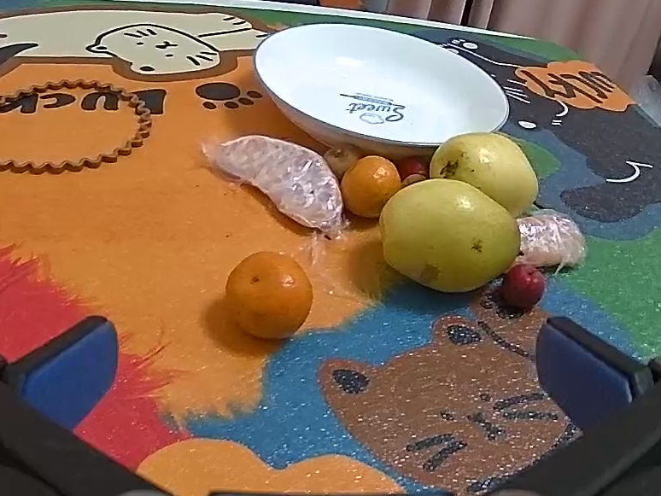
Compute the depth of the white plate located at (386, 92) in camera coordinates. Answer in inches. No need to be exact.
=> 22 in
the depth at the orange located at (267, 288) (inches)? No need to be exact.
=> 12 in
